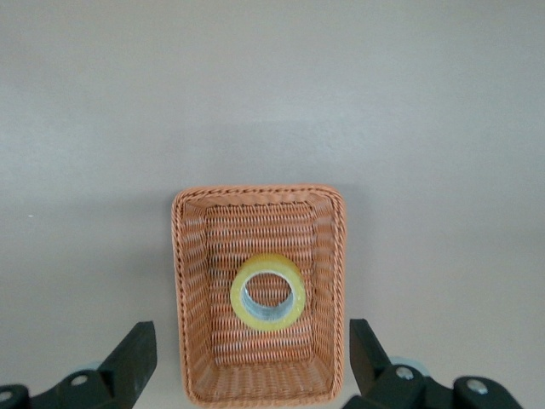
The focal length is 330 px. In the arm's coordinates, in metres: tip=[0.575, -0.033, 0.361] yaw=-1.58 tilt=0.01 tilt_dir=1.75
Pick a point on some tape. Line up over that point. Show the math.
Tape: pixel (267, 293)
Spot straight below the gripper: (267, 217)
Error right in the image ≈ -0.002 m
Error up in the image ≈ -0.127 m
Image right, in the arm's axes = (cos(yaw), sin(yaw)) = (cos(-1.58), sin(-1.58)) = (-0.009, -1.000)
Image up, in the arm's axes = (-sin(yaw), cos(yaw)) = (1.000, -0.009)
Move = error right × image right + error up × image up = -0.002 × (-0.009, -1.000) + (-0.127) × (1.000, -0.009) = (-0.127, 0.003) m
Target = tip + move = (0.575, -0.033) + (-0.127, 0.003) = (0.448, -0.030) m
Length of the move = √((-0.127)² + 0.003²) = 0.127 m
Lined up already (within 0.02 m)? 0.127 ≥ 0.02, so no
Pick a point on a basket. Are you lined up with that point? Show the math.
Basket: pixel (192, 298)
Spot straight below the gripper: (267, 217)
Error right in the image ≈ -0.116 m
Error up in the image ≈ -0.118 m
Image right, in the arm's axes = (cos(yaw), sin(yaw)) = (cos(-1.58), sin(-1.58)) = (-0.009, -1.000)
Image up, in the arm's axes = (-sin(yaw), cos(yaw)) = (1.000, -0.009)
Move = error right × image right + error up × image up = -0.116 × (-0.009, -1.000) + (-0.118) × (1.000, -0.009) = (-0.117, 0.117) m
Target = tip + move = (0.575, -0.033) + (-0.117, 0.117) = (0.458, 0.084) m
Length of the move = √((-0.117)² + 0.117²) = 0.165 m
Lined up (within 0.02 m)? 0.165 ≥ 0.02, so no
